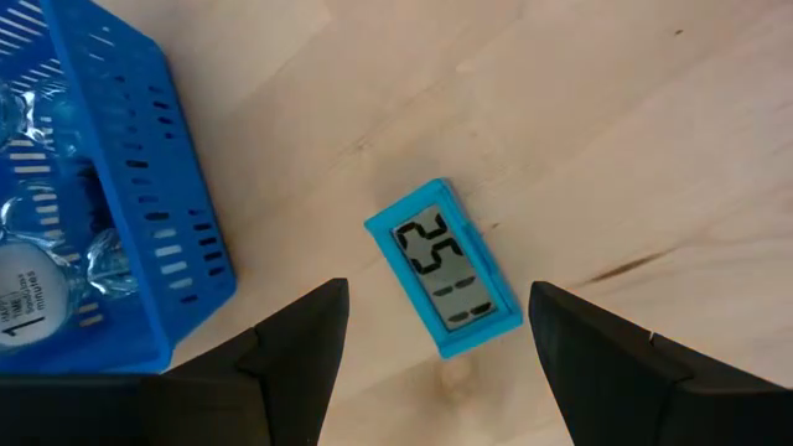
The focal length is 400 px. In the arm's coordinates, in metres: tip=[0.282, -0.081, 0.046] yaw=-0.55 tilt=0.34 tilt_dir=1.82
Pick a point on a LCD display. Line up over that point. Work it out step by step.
LCD display: pixel (442, 275)
Going straight down, the gripper lands at: (456, 264)
Error right in the image ≈ -0.004 m
Error up in the image ≈ -0.005 m
Image right, in the arm's axes = (cos(yaw), sin(yaw)) = (cos(-0.55), sin(-0.55)) = (0.853, -0.523)
Image up, in the arm's axes = (-sin(yaw), cos(yaw)) = (0.523, 0.853)
Move = error right * image right + error up * image up = -0.004 * (0.853, -0.523) + (-0.005) * (0.523, 0.853) = (-0.006, -0.002) m
Target = tip + move = (0.282, -0.081) + (-0.006, -0.002) = (0.276, -0.083) m
Distance to move = sqrt((-0.006)^2 + (-0.002)^2) = 0.006 m
Lined up before moving (within 0.02 m)? 0.006 < 0.02, so yes
